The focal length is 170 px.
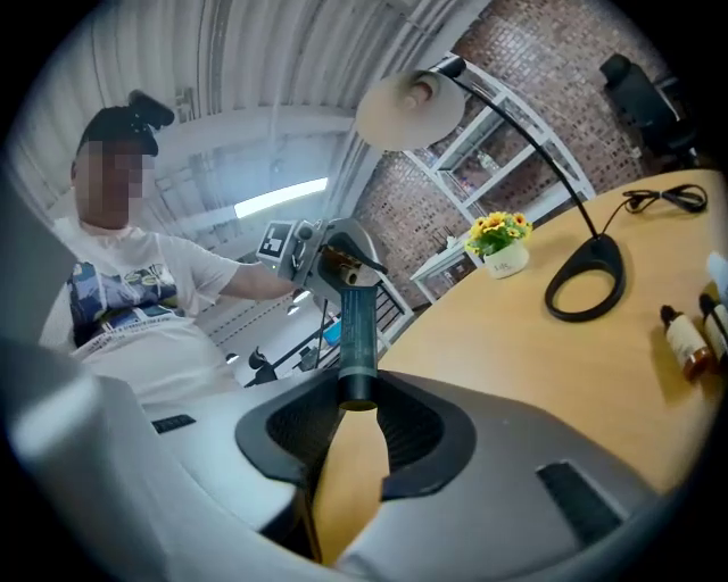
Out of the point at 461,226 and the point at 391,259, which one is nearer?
the point at 461,226

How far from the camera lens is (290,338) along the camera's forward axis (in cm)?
428.3

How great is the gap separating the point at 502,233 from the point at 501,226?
0.020m

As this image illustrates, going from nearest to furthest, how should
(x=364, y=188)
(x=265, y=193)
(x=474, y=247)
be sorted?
(x=474, y=247) → (x=265, y=193) → (x=364, y=188)

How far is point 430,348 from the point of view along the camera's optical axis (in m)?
0.425

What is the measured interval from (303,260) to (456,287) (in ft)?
2.183

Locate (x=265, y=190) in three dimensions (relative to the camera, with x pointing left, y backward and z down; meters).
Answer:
(1.383, -2.161, -1.405)

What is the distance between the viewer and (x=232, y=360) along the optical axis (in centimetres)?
380.3

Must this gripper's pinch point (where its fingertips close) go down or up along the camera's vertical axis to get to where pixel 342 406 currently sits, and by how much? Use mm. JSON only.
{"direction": "down", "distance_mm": 24}

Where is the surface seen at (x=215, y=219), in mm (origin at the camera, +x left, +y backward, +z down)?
(1718, -1620, -783)

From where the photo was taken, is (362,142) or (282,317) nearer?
(362,142)

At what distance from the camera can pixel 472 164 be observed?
1.504 m

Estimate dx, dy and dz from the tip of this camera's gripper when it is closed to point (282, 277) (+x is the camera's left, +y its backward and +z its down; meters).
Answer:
(0.098, -0.117, -0.063)

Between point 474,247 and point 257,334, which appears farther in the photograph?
point 257,334

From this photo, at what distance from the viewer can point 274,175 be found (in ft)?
6.708

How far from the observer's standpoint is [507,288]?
363 mm

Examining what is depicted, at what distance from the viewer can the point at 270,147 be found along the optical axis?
1609 mm

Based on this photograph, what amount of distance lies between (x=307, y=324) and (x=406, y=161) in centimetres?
423.1

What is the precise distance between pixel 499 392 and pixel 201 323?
5.016 m

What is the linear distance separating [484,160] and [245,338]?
5.719m

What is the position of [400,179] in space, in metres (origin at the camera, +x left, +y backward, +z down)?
(-0.618, -2.272, -1.581)

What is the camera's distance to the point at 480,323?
346mm

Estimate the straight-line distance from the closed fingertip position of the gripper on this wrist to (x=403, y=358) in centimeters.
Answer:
43.4

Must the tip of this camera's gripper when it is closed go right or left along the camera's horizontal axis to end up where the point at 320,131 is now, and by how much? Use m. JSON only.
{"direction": "left", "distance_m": 0.442}

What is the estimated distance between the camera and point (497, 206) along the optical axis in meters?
1.557

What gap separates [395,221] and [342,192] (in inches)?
42.14

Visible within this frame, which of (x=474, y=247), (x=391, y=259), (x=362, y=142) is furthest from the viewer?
(x=391, y=259)
